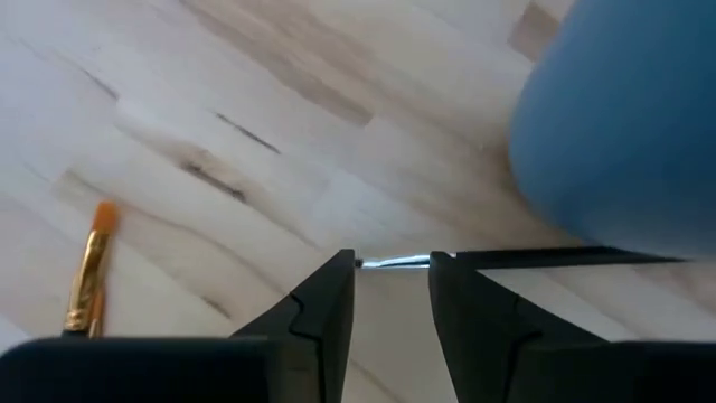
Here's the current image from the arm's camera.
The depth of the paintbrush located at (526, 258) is 0.119m.
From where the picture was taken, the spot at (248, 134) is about 0.131m away.
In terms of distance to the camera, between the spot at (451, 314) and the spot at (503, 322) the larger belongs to the spot at (451, 314).
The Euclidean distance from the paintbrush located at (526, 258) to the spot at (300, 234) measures 0.076m.
